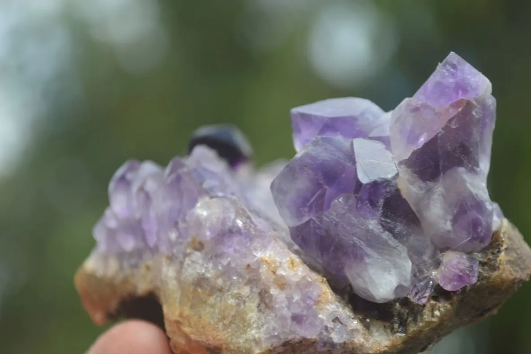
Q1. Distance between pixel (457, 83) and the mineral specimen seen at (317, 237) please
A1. About 3.2 centimeters.

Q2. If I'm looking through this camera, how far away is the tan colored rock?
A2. About 12.6 centimeters.

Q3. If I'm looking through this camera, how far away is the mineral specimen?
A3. About 12.8 centimeters.

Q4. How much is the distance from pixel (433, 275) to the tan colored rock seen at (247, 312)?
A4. About 2.9 centimeters.

